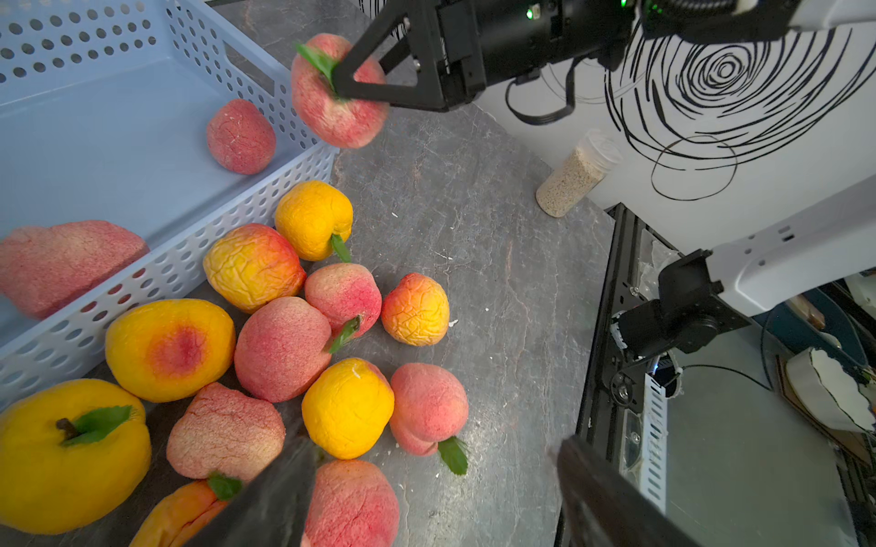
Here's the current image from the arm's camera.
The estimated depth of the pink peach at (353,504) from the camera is 19.0 cm.
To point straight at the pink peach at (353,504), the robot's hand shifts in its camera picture down.
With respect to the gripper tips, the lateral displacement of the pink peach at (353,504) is 5.1 cm left.
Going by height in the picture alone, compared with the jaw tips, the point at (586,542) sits lower.
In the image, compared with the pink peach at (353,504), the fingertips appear higher.
